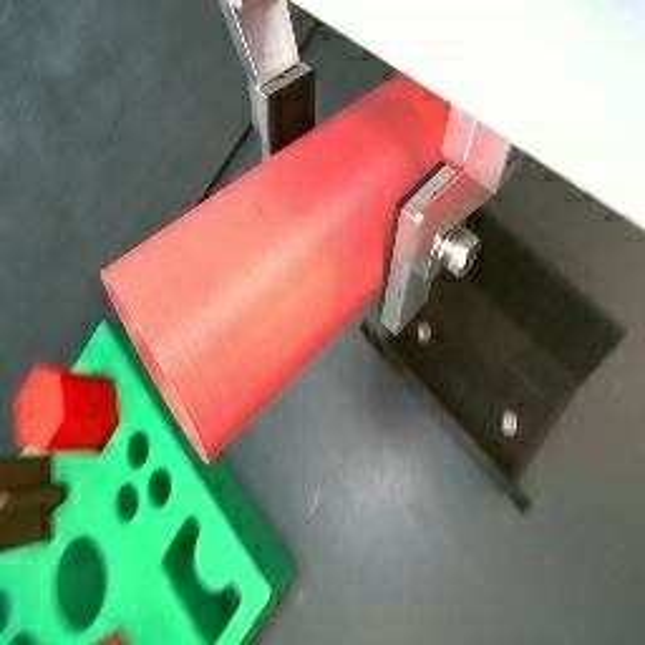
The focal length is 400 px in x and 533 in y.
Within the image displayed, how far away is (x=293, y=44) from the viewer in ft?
0.486

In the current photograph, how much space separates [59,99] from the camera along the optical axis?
1.087 ft

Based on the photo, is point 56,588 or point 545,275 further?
point 56,588

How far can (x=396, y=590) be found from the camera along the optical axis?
0.288 meters

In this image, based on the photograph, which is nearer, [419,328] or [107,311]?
[419,328]

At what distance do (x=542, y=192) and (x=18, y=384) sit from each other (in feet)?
1.589

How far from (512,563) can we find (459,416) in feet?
0.264

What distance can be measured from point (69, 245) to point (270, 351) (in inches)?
13.22

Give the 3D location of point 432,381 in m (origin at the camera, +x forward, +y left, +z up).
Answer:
(0.296, -0.088, -0.032)

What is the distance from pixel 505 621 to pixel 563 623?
35 mm

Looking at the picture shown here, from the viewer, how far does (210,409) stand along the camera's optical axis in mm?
102

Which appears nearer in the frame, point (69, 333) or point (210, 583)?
point (210, 583)

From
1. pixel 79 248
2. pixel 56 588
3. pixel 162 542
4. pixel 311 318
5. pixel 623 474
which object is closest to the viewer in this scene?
pixel 311 318

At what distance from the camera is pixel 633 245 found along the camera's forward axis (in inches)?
10.85

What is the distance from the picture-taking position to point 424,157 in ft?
0.474

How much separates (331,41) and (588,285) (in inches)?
10.93

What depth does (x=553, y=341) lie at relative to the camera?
0.885 ft

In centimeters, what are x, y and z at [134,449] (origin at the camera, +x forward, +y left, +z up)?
(32.8, 15.0, -7.8)

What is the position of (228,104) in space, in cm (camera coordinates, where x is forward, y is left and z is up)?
(37.4, 8.3, 15.8)

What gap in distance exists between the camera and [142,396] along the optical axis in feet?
1.060

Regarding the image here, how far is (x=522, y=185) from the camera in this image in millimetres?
305

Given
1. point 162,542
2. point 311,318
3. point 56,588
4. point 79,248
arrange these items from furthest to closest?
point 79,248 → point 56,588 → point 162,542 → point 311,318

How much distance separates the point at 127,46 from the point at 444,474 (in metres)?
0.371
